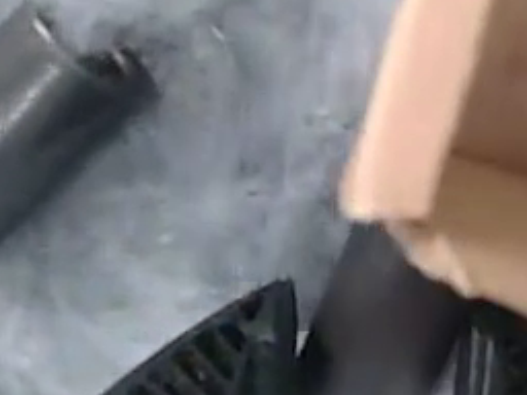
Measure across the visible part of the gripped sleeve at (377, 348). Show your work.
True size ≈ 1.9 cm
Endpoints: (312, 320), (440, 376)
Size in the image = √((440 - 312)² + (376 - 320)²) = 140 px
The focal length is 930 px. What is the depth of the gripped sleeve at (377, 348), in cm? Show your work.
Distance from the camera = focal length · true size / size in the image = 930 · 1.9 / 140 = 12.6 cm
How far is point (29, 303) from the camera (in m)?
0.145
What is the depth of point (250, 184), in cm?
13.8
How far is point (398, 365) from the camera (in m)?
0.120
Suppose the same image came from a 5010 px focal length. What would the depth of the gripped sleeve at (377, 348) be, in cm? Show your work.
Distance from the camera = focal length · true size / size in the image = 5010 · 1.9 / 140 = 68.0 cm
